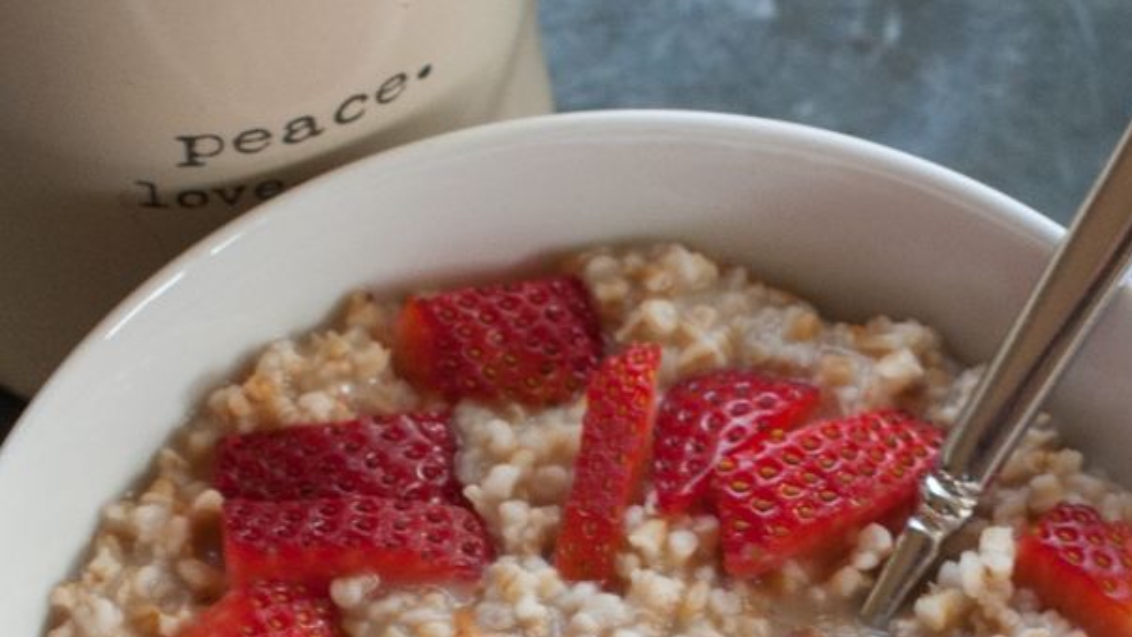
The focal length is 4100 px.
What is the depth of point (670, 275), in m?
0.49
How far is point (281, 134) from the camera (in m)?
0.47
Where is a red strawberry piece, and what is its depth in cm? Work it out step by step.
Position in the image: (354, 540)
Edges: (220, 538), (491, 543)
Apparent span = √((491 − 220)² + (543 − 538)²) = 271 px
Physical span ≈ 3.1 cm
Distance from the camera = focal length × physical span ÷ apparent span = 4100 × 3.1 ÷ 271 = 46.9 cm
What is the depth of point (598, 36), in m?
0.56
